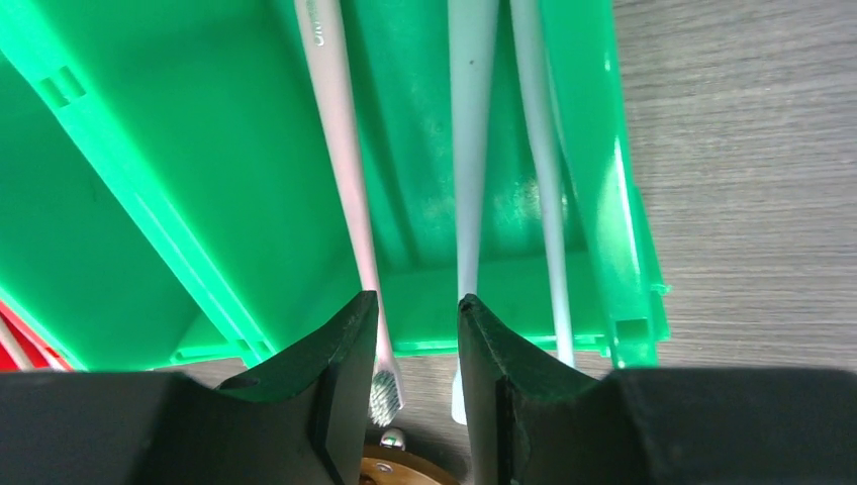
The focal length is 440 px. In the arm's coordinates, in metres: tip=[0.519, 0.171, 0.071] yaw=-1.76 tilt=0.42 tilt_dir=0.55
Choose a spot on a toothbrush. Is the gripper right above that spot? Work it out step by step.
Toothbrush: pixel (328, 85)
Spot straight below the gripper: (449, 230)
Error right in the picture ≈ -0.032 m
Error up in the picture ≈ 0.065 m
Picture right, in the arm's axes = (cos(yaw), sin(yaw)) = (cos(-1.76), sin(-1.76)) = (-0.188, -0.982)
Picture up, in the arm's axes = (-sin(yaw), cos(yaw)) = (0.982, -0.188)
Move = error right * picture right + error up * picture up = -0.032 * (-0.188, -0.982) + 0.065 * (0.982, -0.188) = (0.070, 0.019) m
Target = tip + move = (0.519, 0.171) + (0.070, 0.019) = (0.589, 0.190) m
Length of the move = sqrt(0.070^2 + 0.019^2) = 0.073 m
Lined up (within 0.02 m)? 0.073 >= 0.02, so no
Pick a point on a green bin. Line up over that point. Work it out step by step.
Green bin: pixel (171, 80)
Spot straight below the gripper: (449, 230)
Error right in the picture ≈ -0.067 m
Error up in the picture ≈ 0.071 m
Picture right, in the arm's axes = (cos(yaw), sin(yaw)) = (cos(-1.76), sin(-1.76)) = (-0.188, -0.982)
Picture up, in the arm's axes = (-sin(yaw), cos(yaw)) = (0.982, -0.188)
Move = error right * picture right + error up * picture up = -0.067 * (-0.188, -0.982) + 0.071 * (0.982, -0.188) = (0.082, 0.052) m
Target = tip + move = (0.519, 0.171) + (0.082, 0.052) = (0.601, 0.223) m
Length of the move = sqrt(0.082^2 + 0.052^2) = 0.097 m
Lined up already (within 0.02 m)? 0.097 >= 0.02, so no
